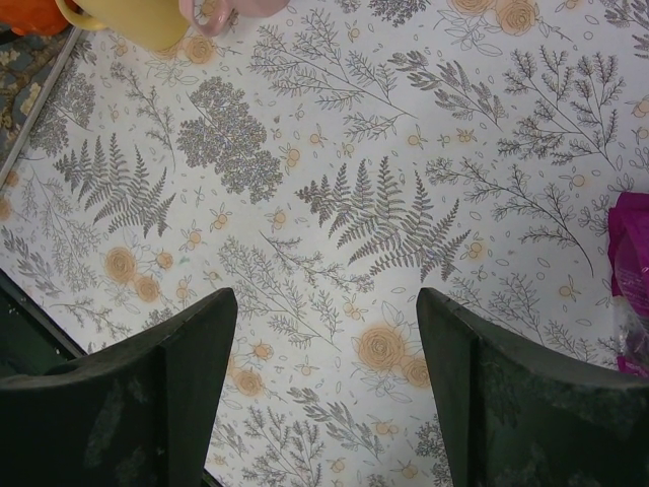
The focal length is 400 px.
The left-right offset of the yellow mug at (x=154, y=24) with respect to the end effector is 6.1 inches left.
The along-axis distance from the fingertips to the yellow mug at (x=154, y=24) works out to 11.8 inches.
